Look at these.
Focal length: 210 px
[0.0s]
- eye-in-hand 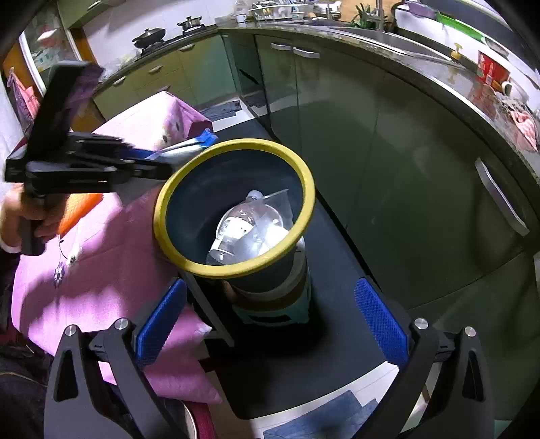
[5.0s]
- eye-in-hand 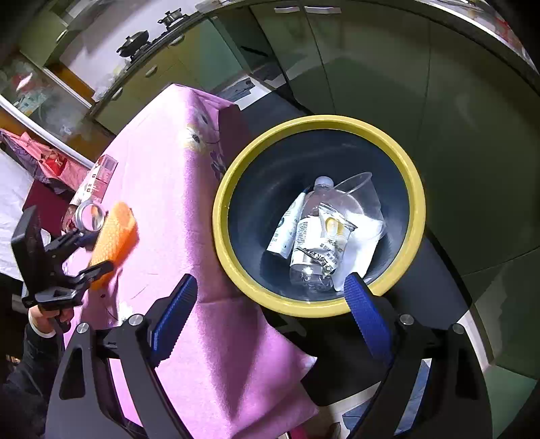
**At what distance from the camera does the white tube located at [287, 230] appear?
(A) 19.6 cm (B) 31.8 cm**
B

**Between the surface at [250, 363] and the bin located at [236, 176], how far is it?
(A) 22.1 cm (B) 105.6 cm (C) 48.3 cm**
A

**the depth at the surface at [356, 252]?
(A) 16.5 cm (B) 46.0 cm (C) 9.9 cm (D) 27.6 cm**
D

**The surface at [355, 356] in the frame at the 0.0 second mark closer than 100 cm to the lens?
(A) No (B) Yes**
B

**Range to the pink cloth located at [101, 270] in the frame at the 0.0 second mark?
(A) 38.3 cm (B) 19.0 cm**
B

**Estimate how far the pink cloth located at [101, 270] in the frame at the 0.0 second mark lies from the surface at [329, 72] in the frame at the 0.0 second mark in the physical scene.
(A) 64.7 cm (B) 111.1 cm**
A

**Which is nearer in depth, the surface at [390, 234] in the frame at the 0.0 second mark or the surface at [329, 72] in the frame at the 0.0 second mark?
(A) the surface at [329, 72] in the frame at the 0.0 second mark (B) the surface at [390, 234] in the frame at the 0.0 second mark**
A

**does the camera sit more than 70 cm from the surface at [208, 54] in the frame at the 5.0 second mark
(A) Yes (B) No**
A

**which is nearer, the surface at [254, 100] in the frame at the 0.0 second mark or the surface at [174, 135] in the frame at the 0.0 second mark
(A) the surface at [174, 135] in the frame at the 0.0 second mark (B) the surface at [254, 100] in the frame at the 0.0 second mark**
A

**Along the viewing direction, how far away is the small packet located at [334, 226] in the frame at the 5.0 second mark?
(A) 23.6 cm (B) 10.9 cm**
A

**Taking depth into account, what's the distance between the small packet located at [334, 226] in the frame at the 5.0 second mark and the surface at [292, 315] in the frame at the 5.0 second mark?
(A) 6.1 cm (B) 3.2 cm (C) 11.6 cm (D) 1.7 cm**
C

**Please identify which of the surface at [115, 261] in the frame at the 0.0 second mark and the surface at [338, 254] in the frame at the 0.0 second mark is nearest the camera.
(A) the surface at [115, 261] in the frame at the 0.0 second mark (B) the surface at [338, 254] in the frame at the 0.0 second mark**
A

